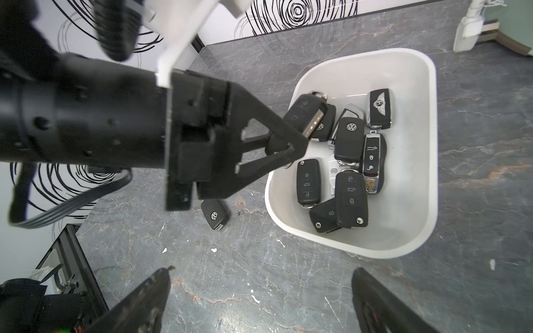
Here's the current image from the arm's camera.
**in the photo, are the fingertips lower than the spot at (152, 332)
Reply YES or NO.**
NO

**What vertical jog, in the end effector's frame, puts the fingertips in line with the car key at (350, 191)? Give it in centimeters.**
down: 3.7 centimeters

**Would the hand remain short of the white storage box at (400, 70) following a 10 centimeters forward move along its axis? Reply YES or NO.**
YES

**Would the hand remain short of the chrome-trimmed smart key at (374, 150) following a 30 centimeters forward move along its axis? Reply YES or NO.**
NO

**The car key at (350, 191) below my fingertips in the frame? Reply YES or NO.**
NO

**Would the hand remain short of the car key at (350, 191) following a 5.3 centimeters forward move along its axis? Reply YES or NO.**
YES

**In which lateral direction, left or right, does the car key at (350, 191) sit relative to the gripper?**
right

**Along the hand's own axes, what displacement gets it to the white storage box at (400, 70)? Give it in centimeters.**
right: 18.4 centimeters, up: 8.3 centimeters, forward: 21.4 centimeters

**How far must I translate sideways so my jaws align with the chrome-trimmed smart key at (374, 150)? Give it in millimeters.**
right: 146 millimeters

